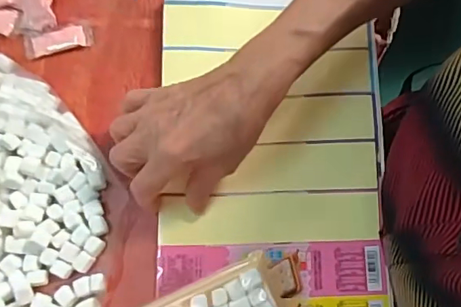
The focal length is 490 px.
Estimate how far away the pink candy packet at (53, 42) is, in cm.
40.4
